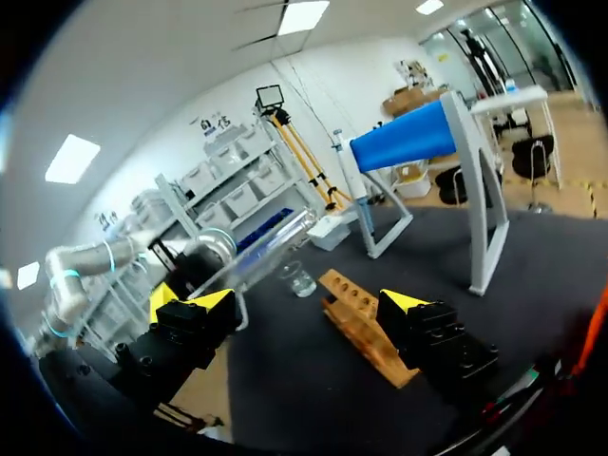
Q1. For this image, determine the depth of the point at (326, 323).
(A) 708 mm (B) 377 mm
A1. (B)

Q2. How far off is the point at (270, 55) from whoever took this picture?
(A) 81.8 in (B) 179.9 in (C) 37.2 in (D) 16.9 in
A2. (A)

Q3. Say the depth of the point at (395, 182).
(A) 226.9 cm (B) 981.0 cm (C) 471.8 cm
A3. (A)

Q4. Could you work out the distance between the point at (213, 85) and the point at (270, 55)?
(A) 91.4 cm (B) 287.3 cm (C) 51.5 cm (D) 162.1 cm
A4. (A)

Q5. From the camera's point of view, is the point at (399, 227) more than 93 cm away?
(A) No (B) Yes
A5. (A)

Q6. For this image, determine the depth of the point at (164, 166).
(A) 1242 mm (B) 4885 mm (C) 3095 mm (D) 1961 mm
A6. (D)

